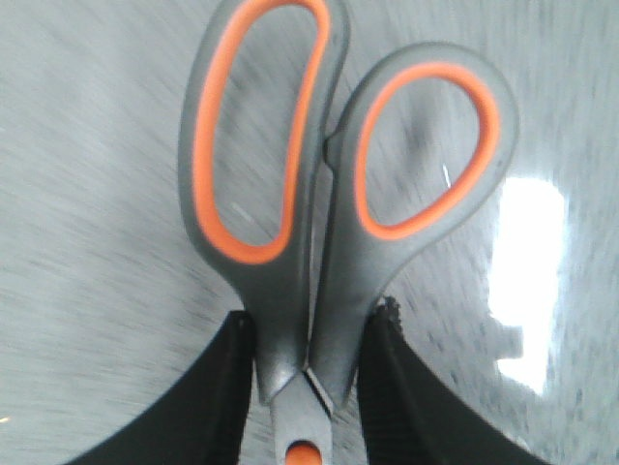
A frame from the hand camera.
How far is the grey handle necks located at [305, 320] from me, looking through this camera in centimetres? Answer in JSON.
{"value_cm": 11}
By how much does the camera's distance to the spot at pixel [167, 208] exceed its distance to the spot at pixel [409, 221] in centimetres? Answer in JSON.
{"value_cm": 9}
Would the spot at pixel [590, 411] be more than 30 cm from the camera in this shot? Answer in JSON.
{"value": false}
Of the spot at pixel [404, 26] and the spot at pixel [208, 116], which is a longer way from the camera? Answer in JSON.
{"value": "spot at pixel [404, 26]"}
what is distance of the spot at pixel [566, 215] to the camera
I need it in centimetres. Answer in JSON.
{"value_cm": 17}
depth from camera for the spot at pixel [131, 77]
I need it in centimetres. Answer in JSON.
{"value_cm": 20}
